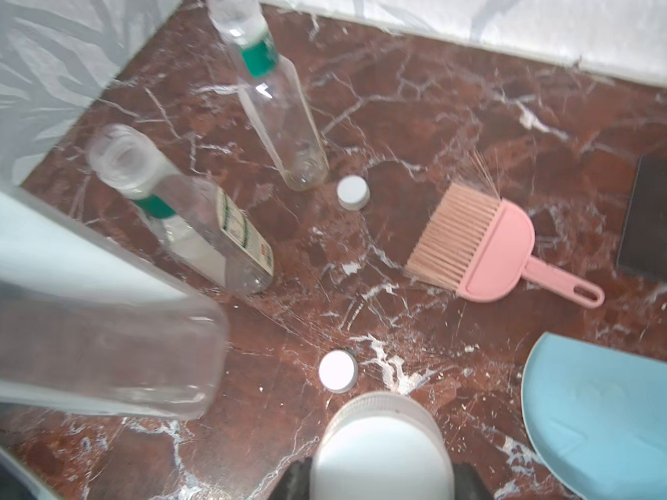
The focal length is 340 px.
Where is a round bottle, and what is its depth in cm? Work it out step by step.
Location: (272, 97)
Edge pixels: (237, 89), (295, 68)
Size in pixels = sqrt((295 - 237)**2 + (89 - 68)**2) = 62 px
Actual size ~ 5.9 cm
Depth = focal length * actual size / size in pixels = 340 * 5.9 / 62 = 32.4 cm
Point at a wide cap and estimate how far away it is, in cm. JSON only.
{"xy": [380, 492], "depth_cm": 8.7}
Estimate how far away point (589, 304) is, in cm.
34.8
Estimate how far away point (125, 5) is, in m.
0.622
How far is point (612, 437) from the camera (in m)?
0.306
